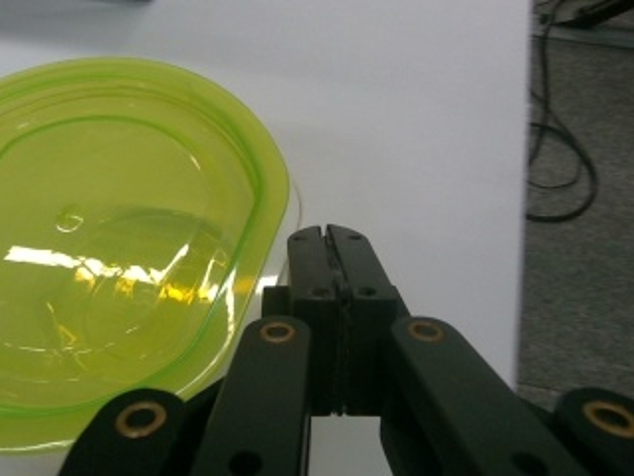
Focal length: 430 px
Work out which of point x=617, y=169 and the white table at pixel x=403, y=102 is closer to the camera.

white table at pixel x=403, y=102

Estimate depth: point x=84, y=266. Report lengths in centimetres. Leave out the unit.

15.2

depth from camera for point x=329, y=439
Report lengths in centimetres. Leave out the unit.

14.6

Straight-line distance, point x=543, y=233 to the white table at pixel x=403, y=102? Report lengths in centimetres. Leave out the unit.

77.6

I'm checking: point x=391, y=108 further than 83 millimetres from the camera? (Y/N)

Y

